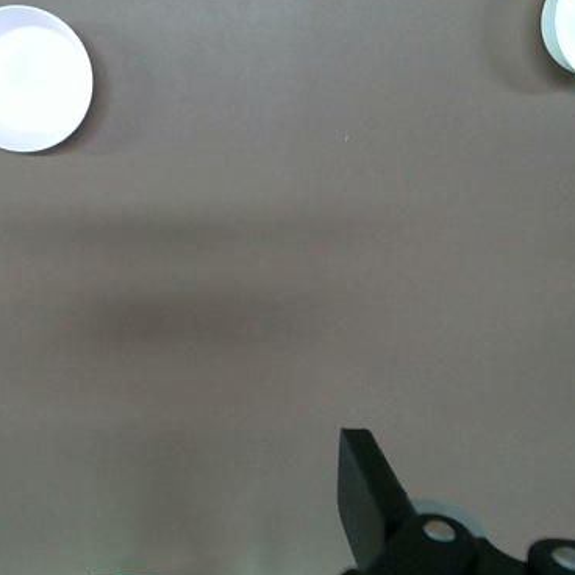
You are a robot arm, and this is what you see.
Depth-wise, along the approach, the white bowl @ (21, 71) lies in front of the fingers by 15.4 in.
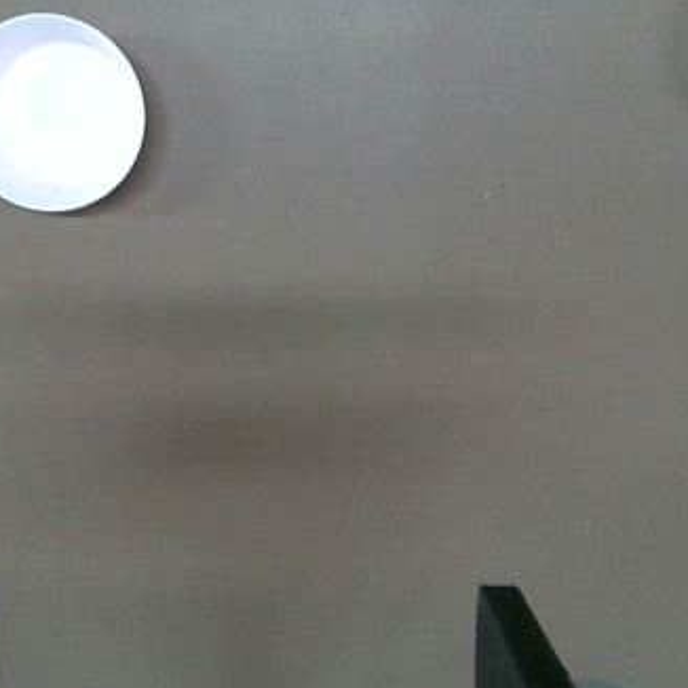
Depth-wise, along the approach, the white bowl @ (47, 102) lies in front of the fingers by 15.4 in.
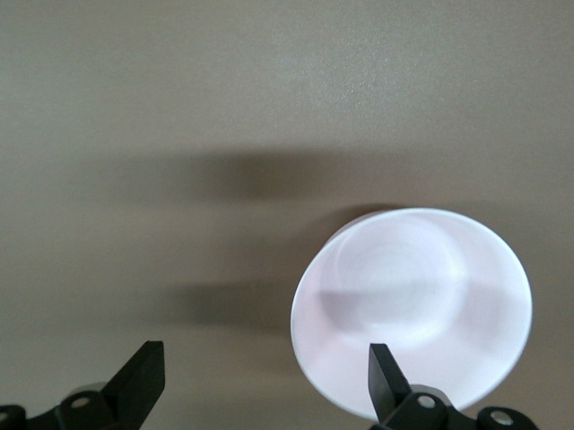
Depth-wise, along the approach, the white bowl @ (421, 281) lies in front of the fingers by 2.0 in.
